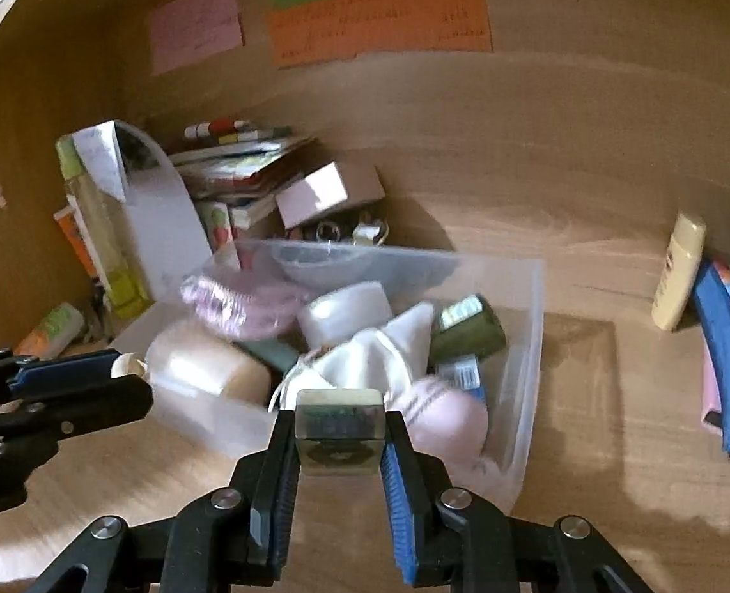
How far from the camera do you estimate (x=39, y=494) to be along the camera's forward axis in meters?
0.200

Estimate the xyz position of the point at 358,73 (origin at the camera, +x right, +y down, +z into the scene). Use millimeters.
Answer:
(-3, -203, 318)

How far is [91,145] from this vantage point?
0.888 ft

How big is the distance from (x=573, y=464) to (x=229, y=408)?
0.650 ft

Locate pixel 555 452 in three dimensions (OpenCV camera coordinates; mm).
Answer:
(119, 92, 208)

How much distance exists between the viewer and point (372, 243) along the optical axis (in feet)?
1.087

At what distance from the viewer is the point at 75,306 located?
0.404 metres

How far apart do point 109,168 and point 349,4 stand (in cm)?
24.8

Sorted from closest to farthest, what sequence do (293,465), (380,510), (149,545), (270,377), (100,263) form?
1. (149,545)
2. (293,465)
3. (380,510)
4. (270,377)
5. (100,263)

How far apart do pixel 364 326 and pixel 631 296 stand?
0.872 ft

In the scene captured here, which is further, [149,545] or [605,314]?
[605,314]

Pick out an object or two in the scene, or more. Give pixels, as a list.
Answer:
- small clear square case [340, 426]
- cream bottle [677, 272]

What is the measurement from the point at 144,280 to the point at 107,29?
366mm

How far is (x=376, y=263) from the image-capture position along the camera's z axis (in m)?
0.291

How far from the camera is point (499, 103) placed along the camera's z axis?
28.7 centimetres

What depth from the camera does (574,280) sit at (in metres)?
0.339

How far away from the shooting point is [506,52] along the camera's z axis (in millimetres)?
258

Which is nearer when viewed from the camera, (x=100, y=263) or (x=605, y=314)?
(x=605, y=314)
